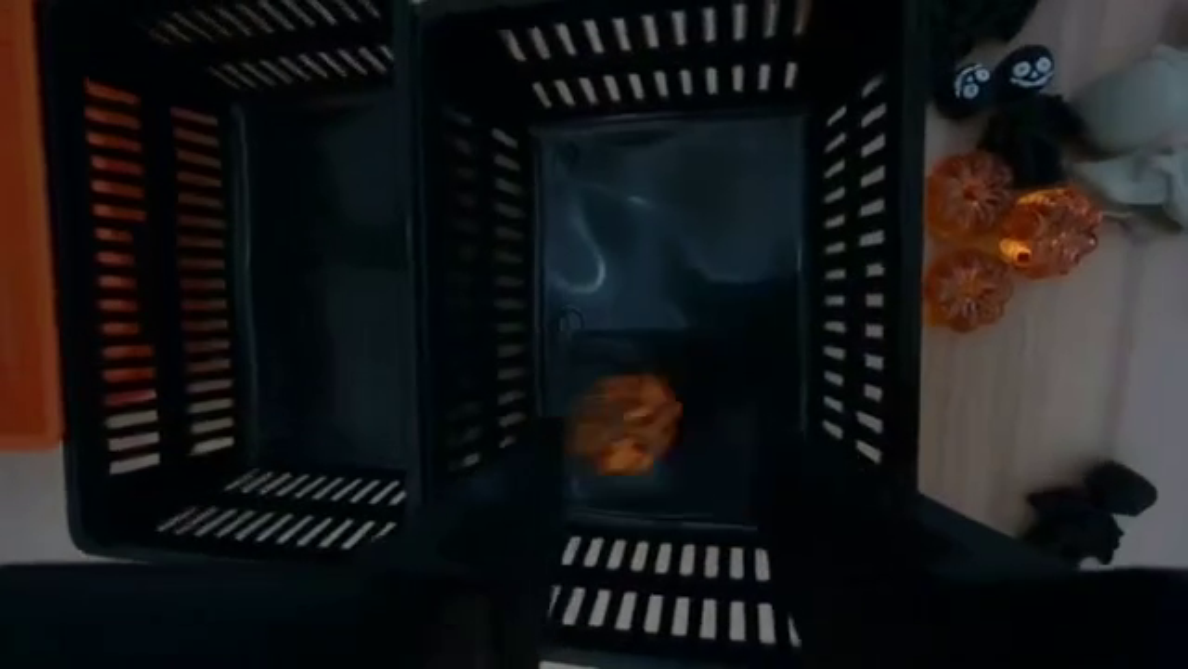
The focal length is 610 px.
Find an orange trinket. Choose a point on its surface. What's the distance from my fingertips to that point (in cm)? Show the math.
Where the fingertips would meet: at (657, 442), depth ≈ 10.9 cm
Orange trinket: at (624, 419), depth ≈ 17.5 cm
Forward = object depth − fingertip depth = 17.5 − 10.9 = 6.6 cm
Right of the fingertips ≈ -0.3 cm
Down from the fingertips ≈ 0.5 cm
Total distance = √(forward² + right² + down²) = √(6.6² + (-0.3)² + 0.5²) = 6.6 cm
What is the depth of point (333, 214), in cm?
20.7
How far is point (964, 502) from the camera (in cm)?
17.2
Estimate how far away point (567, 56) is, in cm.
15.6
